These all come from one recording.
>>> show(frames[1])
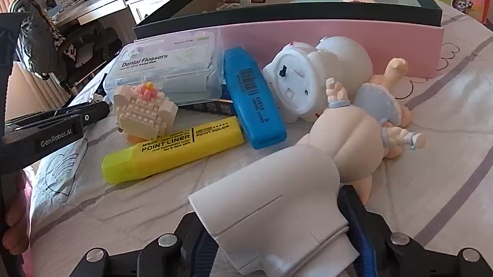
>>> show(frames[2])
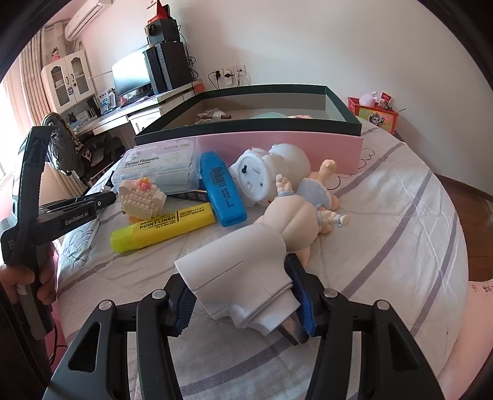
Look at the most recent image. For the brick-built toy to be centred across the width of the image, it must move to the right.
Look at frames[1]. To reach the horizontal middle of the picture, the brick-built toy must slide right.
